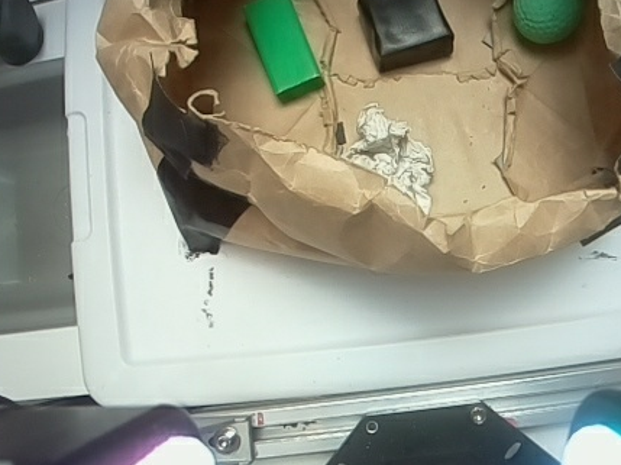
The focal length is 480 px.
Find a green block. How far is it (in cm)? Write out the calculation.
Pixel: (282, 44)
Opposite edges: (259, 55), (306, 36)
Size in pixels = sqrt((306 - 259)^2 + (55 - 36)^2) = 51 px
Real size: about 3.1 cm
Distance from the camera = focal length * real size / size in pixels = 480 * 3.1 / 51 = 29.2 cm
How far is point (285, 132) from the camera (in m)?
0.29
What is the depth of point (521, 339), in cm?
28.8
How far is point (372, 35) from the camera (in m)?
0.28
